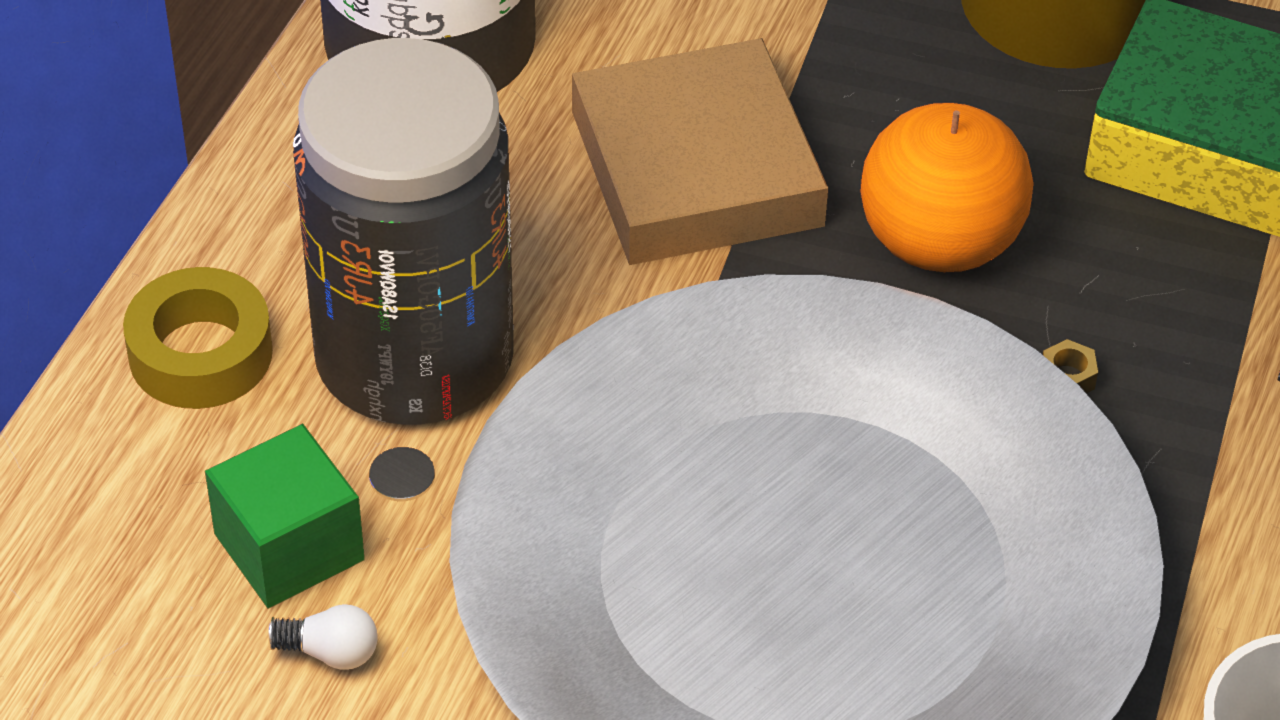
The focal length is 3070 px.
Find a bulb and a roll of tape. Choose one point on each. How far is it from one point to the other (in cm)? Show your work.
Bulb: pixel (328, 636), depth ≈ 105.8 cm
Roll of tape: pixel (207, 368), depth ≈ 113.6 cm
Offset in the image plane ≈ 10.6 cm
Depth offset = 113.6 − 105.8 = 7.8 cm
Straight-line distance = √(offset in the image plane² + depth offset²) = √(10.6² + 7.8²) = 13.2 cm
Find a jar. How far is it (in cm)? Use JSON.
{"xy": [406, 229], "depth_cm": 105.6}
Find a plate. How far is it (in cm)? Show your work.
Pixel: (803, 519)
Edge pixels: (456, 497), (1149, 497)
Apparent span = 1149 − 456 = 693 px
True span ≈ 24.8 cm
Distance from the camera = focal length × true span ÷ apparent span = 3070 × 24.8 ÷ 693 = 109.9 cm
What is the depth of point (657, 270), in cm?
119.6
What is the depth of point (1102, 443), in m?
1.117
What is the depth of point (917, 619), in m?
1.085
